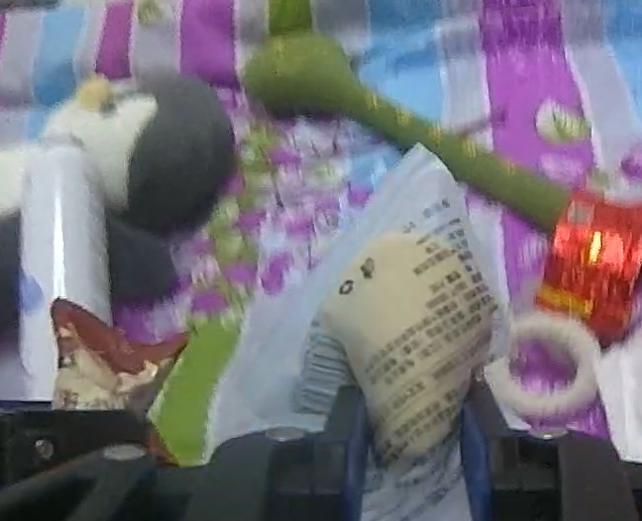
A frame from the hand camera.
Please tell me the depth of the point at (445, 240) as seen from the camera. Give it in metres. approx. 0.161m
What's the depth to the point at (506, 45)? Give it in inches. approx. 25.5in
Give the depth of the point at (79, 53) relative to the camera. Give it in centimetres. approx. 79.0cm
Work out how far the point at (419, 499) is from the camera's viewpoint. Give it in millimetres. approx. 148mm
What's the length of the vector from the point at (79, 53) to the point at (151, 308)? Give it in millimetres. approx. 415mm
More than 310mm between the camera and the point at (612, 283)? yes
